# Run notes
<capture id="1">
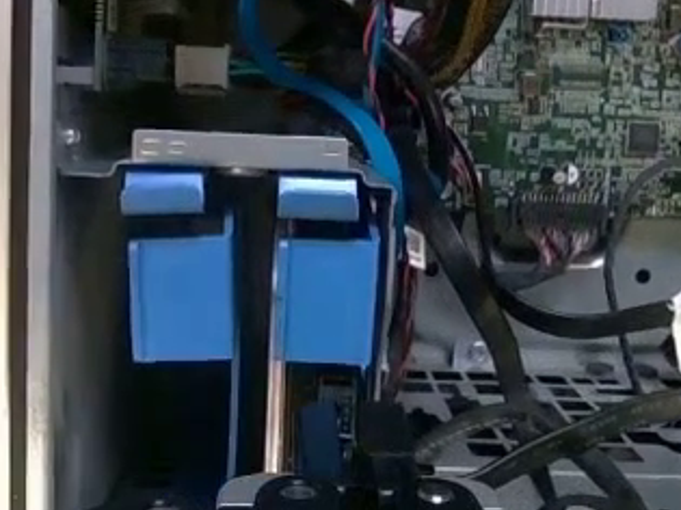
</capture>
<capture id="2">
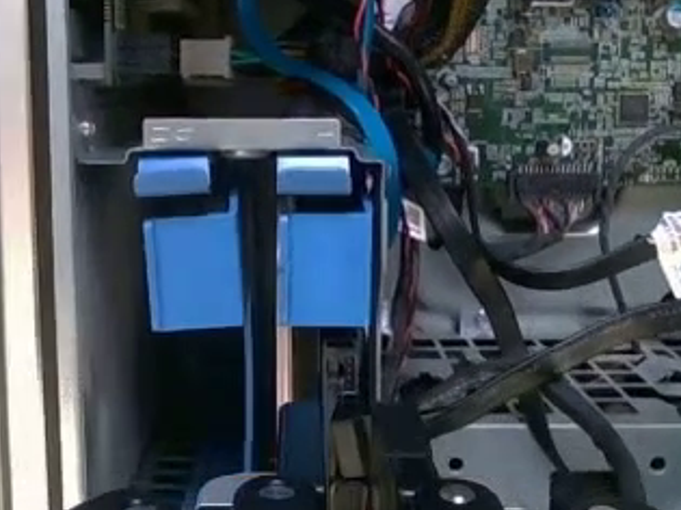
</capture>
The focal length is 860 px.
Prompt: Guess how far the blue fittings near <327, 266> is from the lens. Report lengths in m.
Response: roughly 0.194 m

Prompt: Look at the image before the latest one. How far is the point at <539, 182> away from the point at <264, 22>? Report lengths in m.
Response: roughly 0.126 m

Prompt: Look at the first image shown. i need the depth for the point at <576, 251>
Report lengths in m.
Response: roughly 0.317 m

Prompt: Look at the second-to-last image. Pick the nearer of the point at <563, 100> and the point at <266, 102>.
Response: the point at <266, 102>

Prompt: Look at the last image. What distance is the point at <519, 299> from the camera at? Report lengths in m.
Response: roughly 0.353 m

